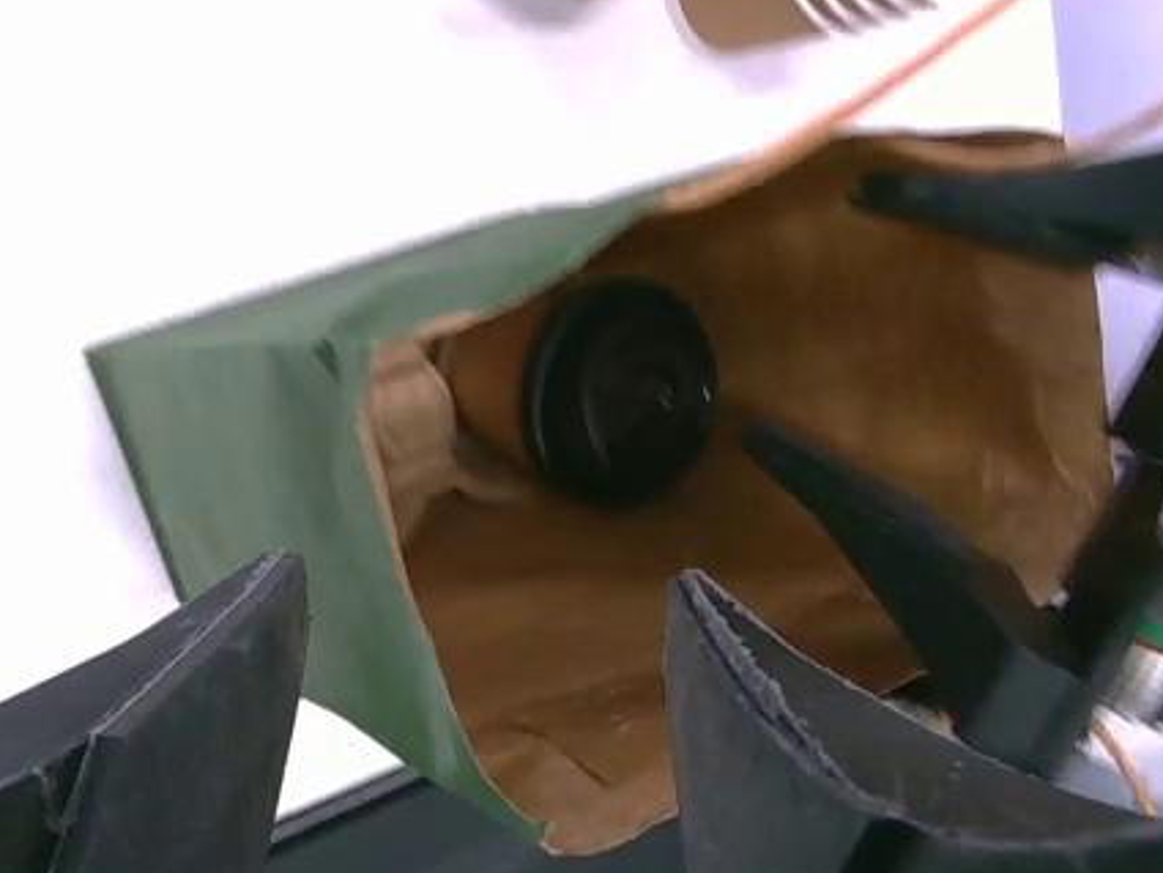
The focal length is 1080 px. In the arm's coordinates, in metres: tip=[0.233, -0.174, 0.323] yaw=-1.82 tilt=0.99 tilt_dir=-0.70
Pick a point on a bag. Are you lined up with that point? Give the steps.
Bag: pixel (277, 414)
Where the gripper would land if it went straight down: (61, 477)
Gap right in the image ≈ 0.004 m
Gap up in the image ≈ 0.024 m
Image right, in the arm's axes = (cos(yaw), sin(yaw)) = (cos(-1.82), sin(-1.82)) = (-0.247, -0.969)
Image up, in the arm's axes = (-sin(yaw), cos(yaw)) = (0.969, -0.247)
Move = gap right × image right + gap up × image up = 0.004 × (-0.247, -0.969) + 0.024 × (0.969, -0.247) = (0.022, -0.010) m
New position = tip + move = (0.233, -0.174) + (0.022, -0.010) = (0.255, -0.184) m
Length of the move = √(0.022² + (-0.010)²) = 0.024 m
Lined up (within 0.02 m)? 0.024 ≥ 0.02, so no
